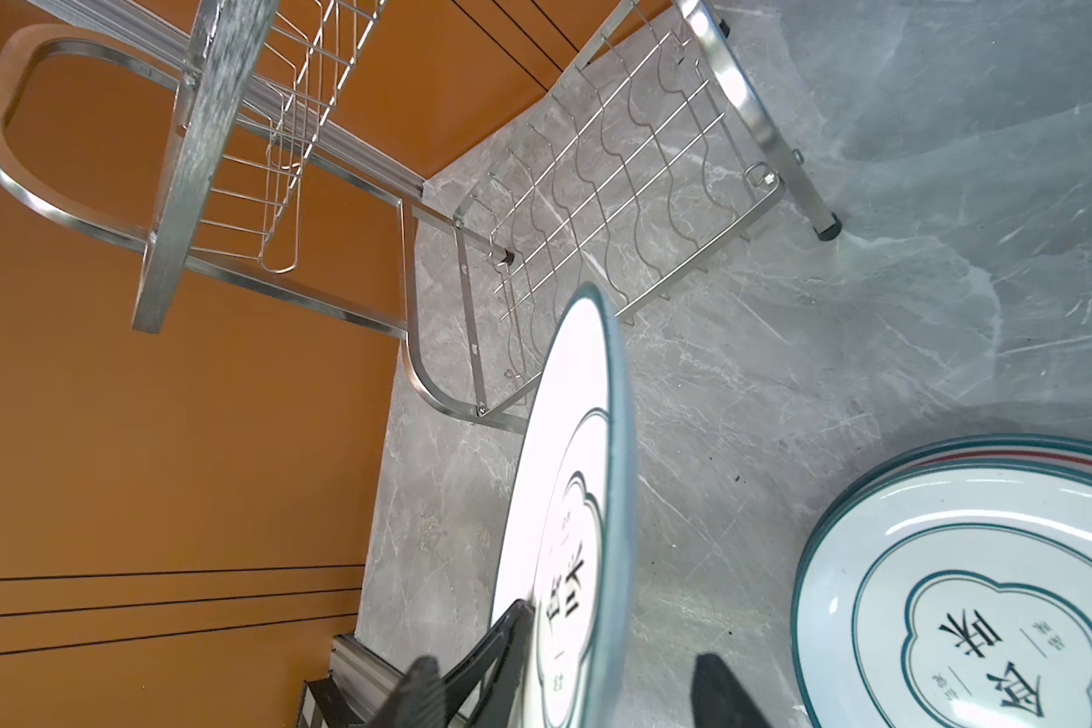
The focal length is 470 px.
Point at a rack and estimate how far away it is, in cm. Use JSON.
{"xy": [588, 206], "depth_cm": 52.1}
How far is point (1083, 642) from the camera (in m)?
0.200
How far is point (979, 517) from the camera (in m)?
0.225
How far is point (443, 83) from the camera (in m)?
0.652
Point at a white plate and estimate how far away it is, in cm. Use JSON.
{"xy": [1062, 715], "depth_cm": 20.1}
